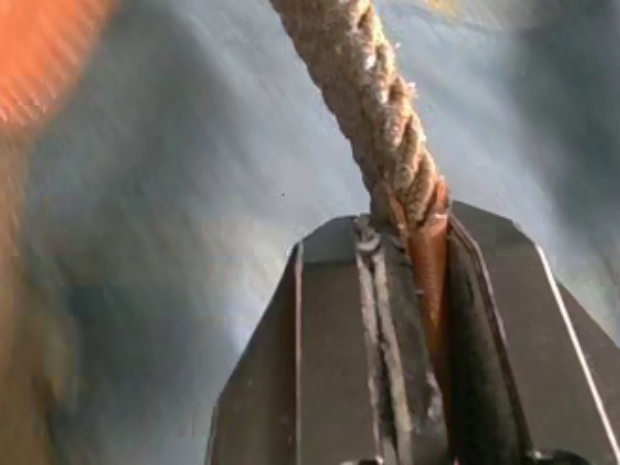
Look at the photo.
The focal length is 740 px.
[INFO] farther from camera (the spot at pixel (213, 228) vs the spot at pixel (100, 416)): The spot at pixel (213, 228).
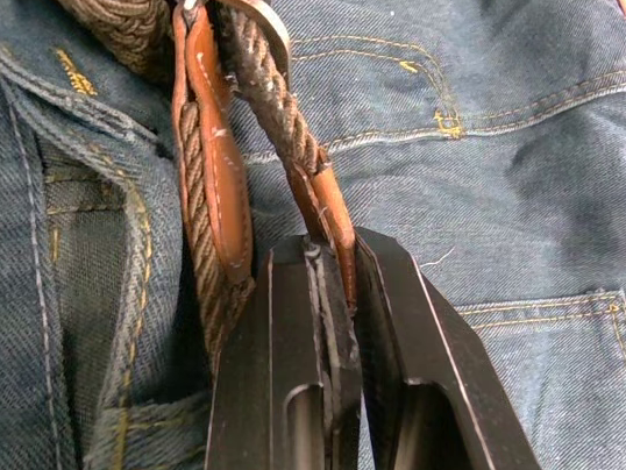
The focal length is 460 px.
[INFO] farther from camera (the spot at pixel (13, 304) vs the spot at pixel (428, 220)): The spot at pixel (428, 220).
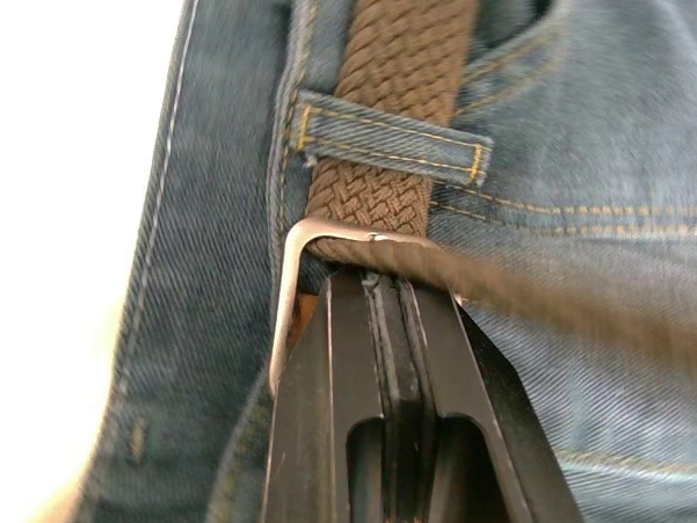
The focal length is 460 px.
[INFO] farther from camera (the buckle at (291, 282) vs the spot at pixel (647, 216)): The spot at pixel (647, 216).
